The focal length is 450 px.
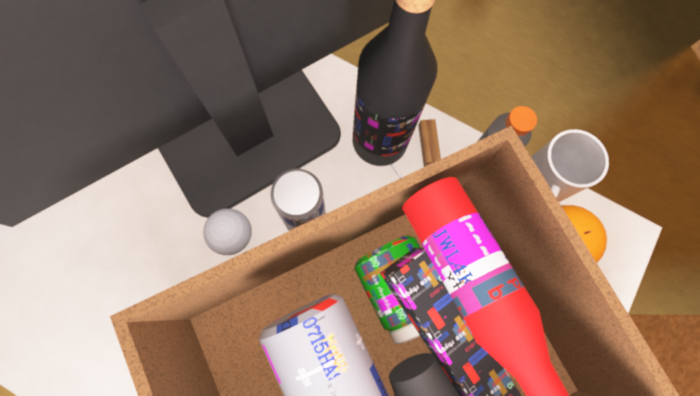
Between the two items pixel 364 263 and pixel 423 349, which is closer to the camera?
pixel 364 263

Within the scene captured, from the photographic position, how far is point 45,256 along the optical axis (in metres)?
0.554

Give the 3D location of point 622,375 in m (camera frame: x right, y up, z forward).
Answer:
(0.257, -0.167, 0.419)

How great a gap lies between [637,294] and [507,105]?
0.645 metres

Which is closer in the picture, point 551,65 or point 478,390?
point 478,390

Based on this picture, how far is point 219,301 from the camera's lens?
515 millimetres

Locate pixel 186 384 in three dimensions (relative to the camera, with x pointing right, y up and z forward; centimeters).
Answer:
(-16.1, -18.3, 43.7)

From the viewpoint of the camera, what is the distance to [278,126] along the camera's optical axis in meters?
0.594

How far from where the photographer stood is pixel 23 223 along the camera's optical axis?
563 millimetres

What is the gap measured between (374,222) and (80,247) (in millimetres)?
370

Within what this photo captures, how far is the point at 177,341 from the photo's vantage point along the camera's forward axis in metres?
0.466

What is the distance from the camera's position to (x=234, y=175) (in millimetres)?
576

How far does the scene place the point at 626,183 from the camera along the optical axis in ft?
4.283

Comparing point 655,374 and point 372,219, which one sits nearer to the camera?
point 655,374

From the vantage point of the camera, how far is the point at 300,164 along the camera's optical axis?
1.908 feet

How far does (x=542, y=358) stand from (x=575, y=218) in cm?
20.8

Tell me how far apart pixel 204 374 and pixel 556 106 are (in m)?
1.268
